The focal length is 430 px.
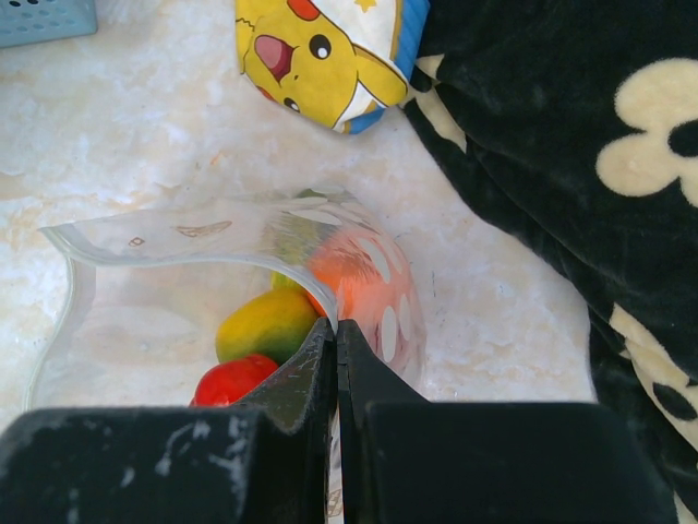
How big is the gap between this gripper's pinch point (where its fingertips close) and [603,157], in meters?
0.242

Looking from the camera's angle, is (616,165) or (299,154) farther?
(299,154)

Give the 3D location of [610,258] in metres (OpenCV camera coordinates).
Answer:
(0.190, -0.005, 0.309)

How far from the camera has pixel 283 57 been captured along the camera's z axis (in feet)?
1.197

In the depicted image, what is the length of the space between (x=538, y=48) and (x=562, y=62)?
2.1 cm

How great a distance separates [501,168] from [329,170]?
6.23 inches

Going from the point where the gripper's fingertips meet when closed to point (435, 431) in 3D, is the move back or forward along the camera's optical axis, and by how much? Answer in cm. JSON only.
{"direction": "back", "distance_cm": 11.6}

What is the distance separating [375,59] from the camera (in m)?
0.343

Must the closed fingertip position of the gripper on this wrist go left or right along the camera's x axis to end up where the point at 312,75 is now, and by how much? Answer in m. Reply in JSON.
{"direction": "left", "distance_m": 0.027}

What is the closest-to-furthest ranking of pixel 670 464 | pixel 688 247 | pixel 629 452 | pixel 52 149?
1. pixel 629 452
2. pixel 688 247
3. pixel 670 464
4. pixel 52 149

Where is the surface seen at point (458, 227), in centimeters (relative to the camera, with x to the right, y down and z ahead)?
(10.7, -3.7, 41.6)

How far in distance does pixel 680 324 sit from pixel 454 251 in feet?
0.603

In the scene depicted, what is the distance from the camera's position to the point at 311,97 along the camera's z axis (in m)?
0.373

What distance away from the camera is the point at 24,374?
375 mm

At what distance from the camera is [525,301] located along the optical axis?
40.9 centimetres

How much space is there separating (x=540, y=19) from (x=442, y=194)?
0.554 feet

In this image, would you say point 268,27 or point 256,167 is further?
point 256,167

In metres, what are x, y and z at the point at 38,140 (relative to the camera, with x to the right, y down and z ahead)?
(-0.297, -0.120, 0.405)

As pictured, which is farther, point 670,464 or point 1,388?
point 1,388

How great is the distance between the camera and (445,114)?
41.9cm

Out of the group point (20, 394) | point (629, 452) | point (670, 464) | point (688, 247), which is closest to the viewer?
point (629, 452)

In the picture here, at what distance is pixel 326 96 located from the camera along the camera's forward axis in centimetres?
36.7

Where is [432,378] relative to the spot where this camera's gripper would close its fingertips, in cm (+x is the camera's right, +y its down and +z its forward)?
(8.1, 8.4, 24.6)

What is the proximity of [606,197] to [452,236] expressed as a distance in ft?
0.473

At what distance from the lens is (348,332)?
126mm

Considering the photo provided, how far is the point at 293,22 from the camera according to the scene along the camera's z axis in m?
0.343

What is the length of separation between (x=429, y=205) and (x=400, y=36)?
0.151m
